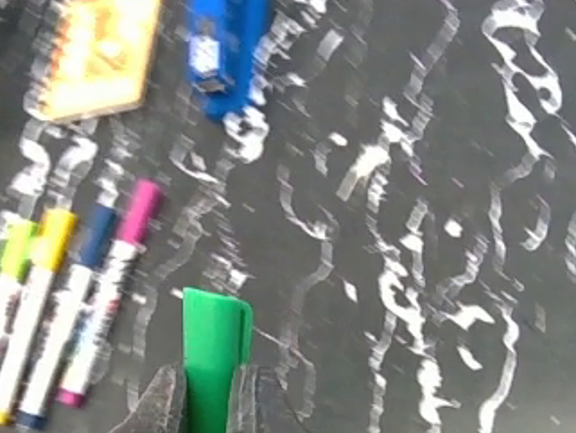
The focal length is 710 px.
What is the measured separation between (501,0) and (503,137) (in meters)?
0.09

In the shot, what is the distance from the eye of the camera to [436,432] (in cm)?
30.9

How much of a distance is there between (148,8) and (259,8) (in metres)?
0.10

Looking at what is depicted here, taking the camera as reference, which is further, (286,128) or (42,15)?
(42,15)

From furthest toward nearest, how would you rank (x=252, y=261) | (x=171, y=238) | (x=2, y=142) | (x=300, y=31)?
(x=2, y=142)
(x=300, y=31)
(x=171, y=238)
(x=252, y=261)

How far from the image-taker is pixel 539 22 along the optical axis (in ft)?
1.30

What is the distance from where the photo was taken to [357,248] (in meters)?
0.37

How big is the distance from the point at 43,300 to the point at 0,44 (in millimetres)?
268

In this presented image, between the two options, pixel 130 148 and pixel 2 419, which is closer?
pixel 2 419

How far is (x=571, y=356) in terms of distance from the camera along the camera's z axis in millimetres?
305

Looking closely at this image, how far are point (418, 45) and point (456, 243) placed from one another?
13.1cm

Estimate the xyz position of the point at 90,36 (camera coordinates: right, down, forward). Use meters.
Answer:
(-0.146, -0.131, 0.530)

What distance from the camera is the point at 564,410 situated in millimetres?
295

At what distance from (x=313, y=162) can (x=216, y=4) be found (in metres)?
0.12

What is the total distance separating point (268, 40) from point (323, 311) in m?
0.20

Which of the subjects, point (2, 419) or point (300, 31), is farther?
point (300, 31)

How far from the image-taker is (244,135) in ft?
1.44

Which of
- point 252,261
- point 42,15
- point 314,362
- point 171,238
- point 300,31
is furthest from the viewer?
point 42,15

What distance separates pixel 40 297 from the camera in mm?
431

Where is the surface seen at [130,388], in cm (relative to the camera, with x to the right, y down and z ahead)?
(-8.8, 9.6, 38.1)

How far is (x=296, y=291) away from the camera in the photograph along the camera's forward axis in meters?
0.37

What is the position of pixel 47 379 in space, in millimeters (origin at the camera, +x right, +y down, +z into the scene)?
(-140, 95, 397)

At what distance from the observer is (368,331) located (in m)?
0.35
